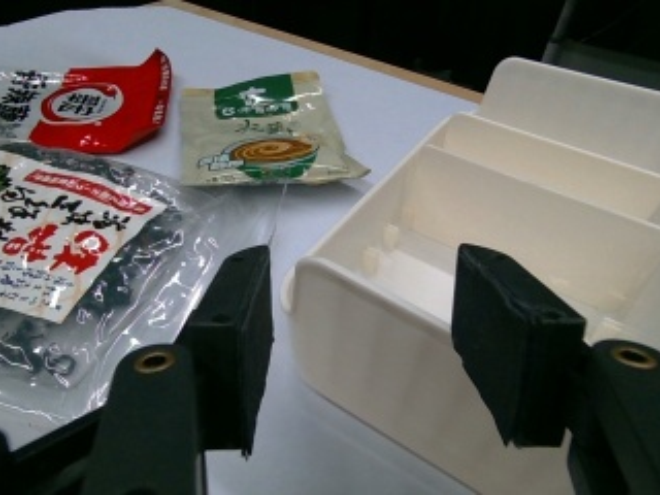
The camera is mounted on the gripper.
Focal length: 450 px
Q1. Which of these two is further from the camera: pixel [382, 97], pixel [219, 407]?
A1. pixel [382, 97]

Q2. What's the z-distance of pixel [592, 244] from the camera, in inches?
A2. 9.0 inches

Q3. Need depth of pixel [601, 110] from the camera. (in inches)
A3. 10.6 inches

Q4. Give the depth of pixel [595, 467] relative to the camera. (in inches)
A4. 2.6 inches

Q5. how far away is pixel [256, 269] from the camera in this shot
(in inches)
A5. 3.6 inches

Q6. What's the camera depth reading for pixel [196, 265], in inches?
A6. 10.2 inches

Q7. how far is it pixel [219, 407] to pixel [592, 244]
(in inches)
A7. 8.6 inches

